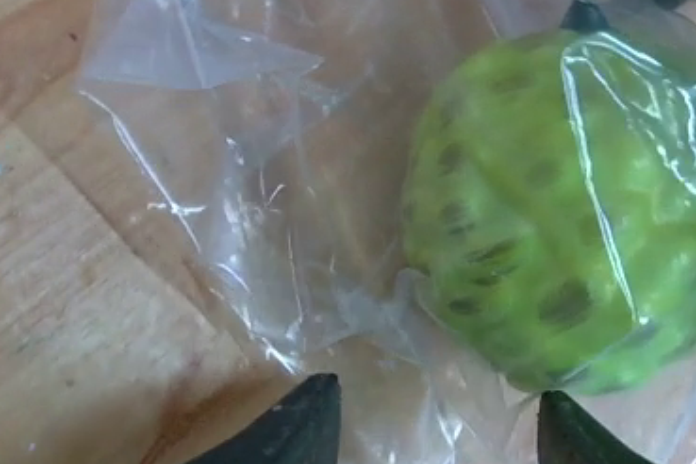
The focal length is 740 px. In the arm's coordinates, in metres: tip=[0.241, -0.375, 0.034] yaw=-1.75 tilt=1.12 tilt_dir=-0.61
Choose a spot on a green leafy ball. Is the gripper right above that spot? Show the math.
Green leafy ball: at (572, 191)
Spot straight below the gripper: (375, 394)
Gap right in the picture ~ 0.004 m
Gap up in the picture ~ 0.038 m
Picture right, in the arm's axes = (cos(yaw), sin(yaw)) = (cos(-1.75), sin(-1.75)) = (-0.178, -0.984)
Picture up, in the arm's axes = (-sin(yaw), cos(yaw)) = (0.984, -0.178)
Move = gap right * picture right + gap up * picture up = 0.004 * (-0.178, -0.984) + 0.038 * (0.984, -0.178) = (0.037, -0.011) m
New position = tip + move = (0.241, -0.375) + (0.037, -0.011) = (0.278, -0.386) m
Distance to move = sqrt(0.037**2 + (-0.011)**2) = 0.039 m
Lined up (within 0.02 m)? 0.039 >= 0.02, so no
